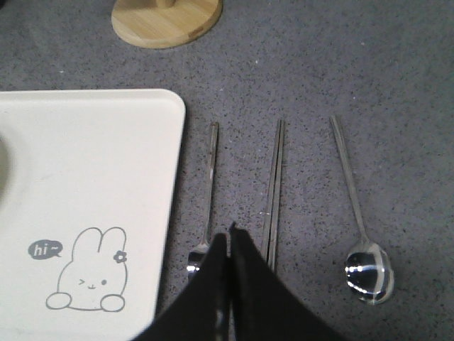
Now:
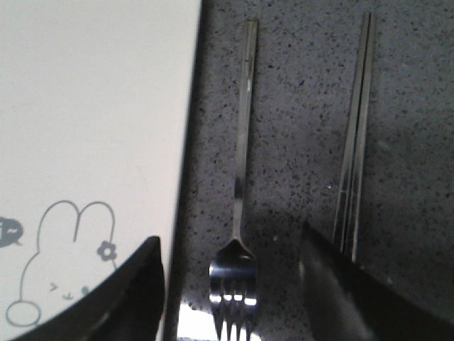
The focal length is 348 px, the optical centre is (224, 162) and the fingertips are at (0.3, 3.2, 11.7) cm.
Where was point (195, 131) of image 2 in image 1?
[180, 184]
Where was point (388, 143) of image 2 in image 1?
[293, 188]
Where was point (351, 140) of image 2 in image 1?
[272, 187]
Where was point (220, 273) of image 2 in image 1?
[193, 266]
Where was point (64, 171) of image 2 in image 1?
[93, 209]
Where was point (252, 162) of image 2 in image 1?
[215, 200]
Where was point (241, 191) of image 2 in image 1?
[207, 217]
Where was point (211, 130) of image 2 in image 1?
[189, 183]
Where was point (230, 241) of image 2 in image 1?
[200, 247]
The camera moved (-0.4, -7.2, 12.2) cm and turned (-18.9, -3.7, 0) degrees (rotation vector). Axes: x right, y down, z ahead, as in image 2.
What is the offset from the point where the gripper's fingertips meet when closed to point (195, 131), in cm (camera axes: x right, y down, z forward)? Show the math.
Same point in image 1: (180, 184)
Lens distortion: small
With the camera's turn undone = (180, 184) rotated by (18.9, 3.7, 0) degrees = (202, 67)
Parallax in y = 67 − 131 = -64 px
Pixels from centre = 67 − 162 = -95 px
Depth = (focal length × move down − pixels from centre × move ahead) ÷ parallax = (348 × (-7.2) − (-95) × 12.2) ÷ (-64) = (-2505.6 − (-1159)) ÷ (-64) = -1346.6 ÷ (-64) = 21.0 cm
Right of the camera = (x − centre x) × depth ÷ focal length = (195 − 224) × 21.0 ÷ 348 = -1.8 cm
Down from the camera = (y − centre y) × depth ÷ focal length = (131 − 162) × 21.0 ÷ 348 = -1.9 cm
Offset = (right, down, depth) − fingertips = (-1.8, -1.9, 21.0) − (0.3, 3.2, 11.7) = (-2.1, -5.1, 9.3) cm
Between the fingers? no
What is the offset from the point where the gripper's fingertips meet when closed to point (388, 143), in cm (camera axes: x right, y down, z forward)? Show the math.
Same point in image 1: (293, 188)
Lens distortion: small
With the camera's turn undone = (293, 188) rotated by (18.9, 3.7, 0) degrees = (319, 71)
Parallax in y = 71 − 143 = -72 px
Pixels from centre = 71 − 162 = -91 px
Depth = (focal length × move down − pixels from centre × move ahead) ÷ parallax = (348 × (-7.2) − (-91) × 12.2) ÷ (-72) = (-2505.6 − (-1110.2)) ÷ (-72) = -1395.4 ÷ (-72) = 19.4 cm
Right of the camera ≈ 9.0 cm
Down from the camera ≈ -1.0 cm
Offset = (right, down, depth) − fingertips = (9.0, -1.0, 19.4) − (0.3, 3.2, 11.7) = (8.7, -4.2, 7.7) cm
Between the fingers? no
